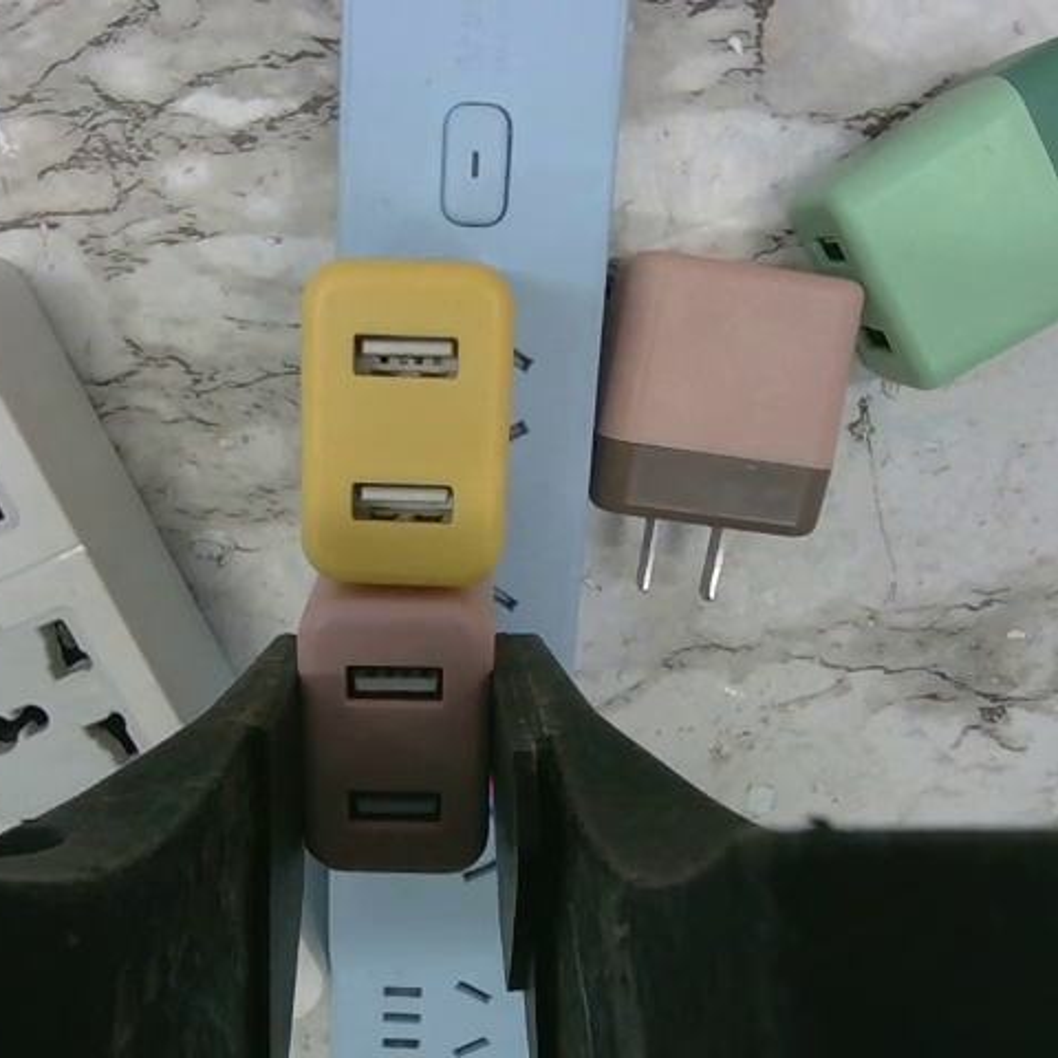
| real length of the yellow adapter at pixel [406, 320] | 3.9 cm |
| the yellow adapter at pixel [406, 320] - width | 2.5 cm |
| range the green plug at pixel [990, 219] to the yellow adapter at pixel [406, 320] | 10.4 cm |
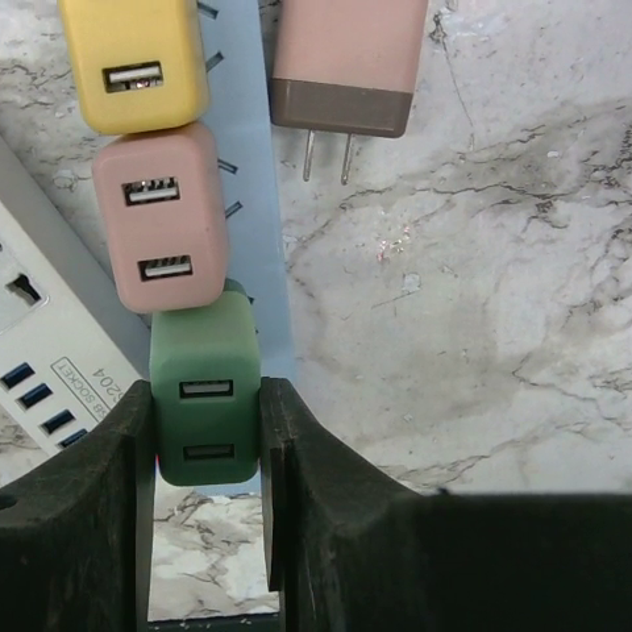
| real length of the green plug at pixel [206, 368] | 4.3 cm |
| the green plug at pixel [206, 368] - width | 2.5 cm |
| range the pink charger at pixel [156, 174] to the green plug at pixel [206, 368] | 4.4 cm |
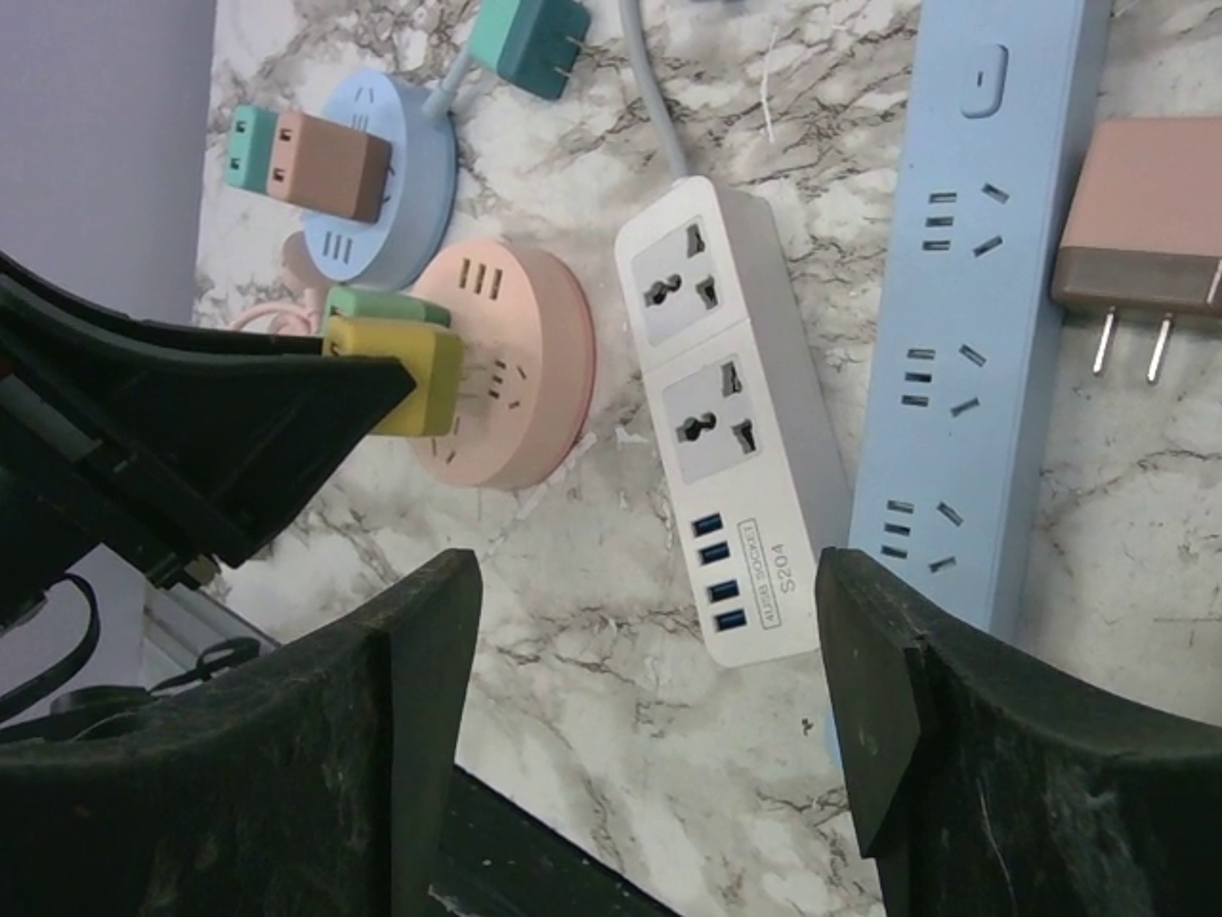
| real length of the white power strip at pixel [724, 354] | 15.7 cm |
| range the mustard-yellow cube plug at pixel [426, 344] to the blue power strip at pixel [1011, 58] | 20.9 cm |
